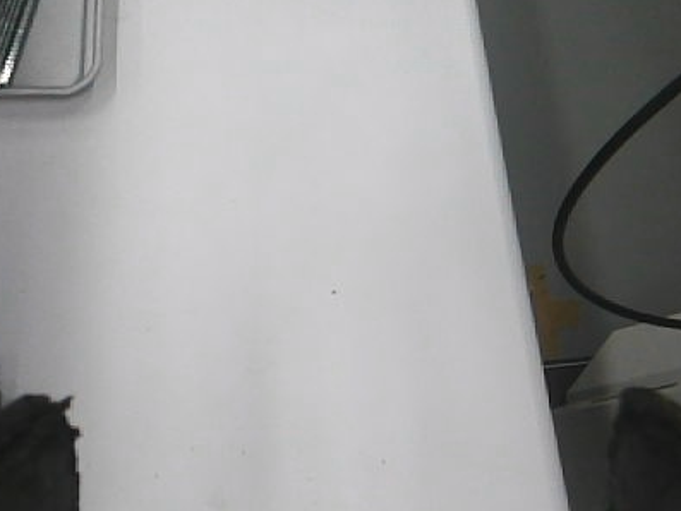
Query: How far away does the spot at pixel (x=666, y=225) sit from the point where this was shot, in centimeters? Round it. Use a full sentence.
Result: Relative to the camera, the spot at pixel (x=666, y=225) sits at a depth of 118cm.
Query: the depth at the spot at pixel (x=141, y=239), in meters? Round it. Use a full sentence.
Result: The spot at pixel (x=141, y=239) has a depth from the camera of 0.36m.
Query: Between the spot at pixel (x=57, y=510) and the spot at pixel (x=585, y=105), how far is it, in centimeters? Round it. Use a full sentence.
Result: The actual distance between the spot at pixel (x=585, y=105) and the spot at pixel (x=57, y=510) is close to 122cm.
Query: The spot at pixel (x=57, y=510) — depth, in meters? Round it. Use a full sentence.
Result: The estimated depth of the spot at pixel (x=57, y=510) from the camera is 0.10m.
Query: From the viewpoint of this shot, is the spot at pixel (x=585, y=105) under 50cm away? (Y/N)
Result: N.
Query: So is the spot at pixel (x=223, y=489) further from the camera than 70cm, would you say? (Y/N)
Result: N.
